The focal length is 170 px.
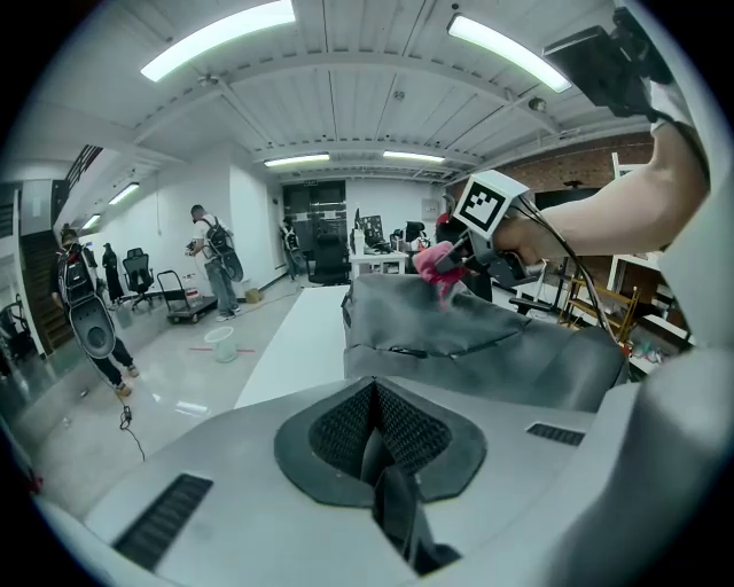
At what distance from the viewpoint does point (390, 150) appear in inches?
103.52

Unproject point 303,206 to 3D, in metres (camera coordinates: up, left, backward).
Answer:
(2.514, 1.983, -4.546)

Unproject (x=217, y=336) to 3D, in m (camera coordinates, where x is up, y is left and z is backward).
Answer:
(-0.406, 1.449, -1.290)

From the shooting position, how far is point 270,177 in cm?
345.1

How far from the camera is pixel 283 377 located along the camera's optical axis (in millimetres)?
238

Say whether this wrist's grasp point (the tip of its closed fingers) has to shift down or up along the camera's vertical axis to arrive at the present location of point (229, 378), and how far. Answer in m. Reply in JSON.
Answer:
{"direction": "down", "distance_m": 0.647}

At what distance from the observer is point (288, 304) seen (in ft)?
8.64

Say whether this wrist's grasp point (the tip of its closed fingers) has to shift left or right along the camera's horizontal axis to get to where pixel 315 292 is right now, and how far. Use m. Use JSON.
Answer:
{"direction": "left", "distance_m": 0.218}

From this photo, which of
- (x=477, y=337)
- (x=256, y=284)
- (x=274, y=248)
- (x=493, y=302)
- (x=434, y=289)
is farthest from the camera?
(x=274, y=248)

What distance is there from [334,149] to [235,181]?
1890 millimetres

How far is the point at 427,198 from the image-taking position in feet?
15.18

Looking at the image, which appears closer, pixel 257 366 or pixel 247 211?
pixel 257 366

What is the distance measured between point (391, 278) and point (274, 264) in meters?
4.39

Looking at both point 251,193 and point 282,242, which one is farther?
point 282,242

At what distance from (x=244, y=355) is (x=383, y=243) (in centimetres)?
179.7

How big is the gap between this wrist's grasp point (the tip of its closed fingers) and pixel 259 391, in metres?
0.22

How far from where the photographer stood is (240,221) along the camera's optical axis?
8.176 ft

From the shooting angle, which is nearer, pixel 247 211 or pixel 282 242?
pixel 247 211

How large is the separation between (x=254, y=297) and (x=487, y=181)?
3.33 m

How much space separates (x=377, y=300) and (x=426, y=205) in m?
5.33

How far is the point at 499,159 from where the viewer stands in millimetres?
2522

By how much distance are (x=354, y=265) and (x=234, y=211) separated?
242.9 centimetres

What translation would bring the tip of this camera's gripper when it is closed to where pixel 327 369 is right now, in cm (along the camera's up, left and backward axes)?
(-7.0, 7.9, -15.2)

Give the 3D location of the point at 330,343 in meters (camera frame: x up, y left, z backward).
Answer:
(-0.100, 0.081, -0.332)

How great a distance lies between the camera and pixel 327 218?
186.57 inches

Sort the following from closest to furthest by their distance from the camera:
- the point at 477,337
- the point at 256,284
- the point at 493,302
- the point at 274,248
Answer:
the point at 477,337 → the point at 493,302 → the point at 256,284 → the point at 274,248

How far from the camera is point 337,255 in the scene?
105.98 inches
